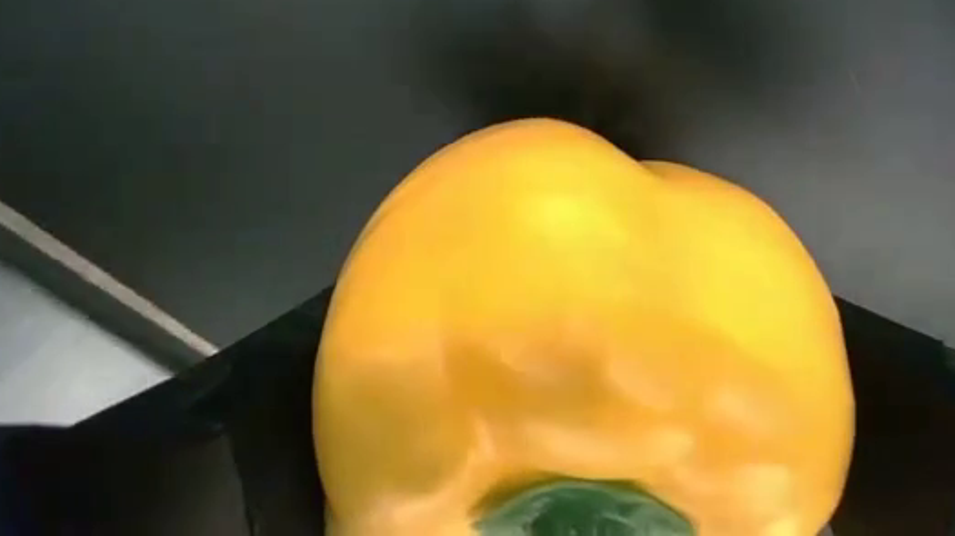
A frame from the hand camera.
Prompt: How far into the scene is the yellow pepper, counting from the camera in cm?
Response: Approximately 6.4 cm.

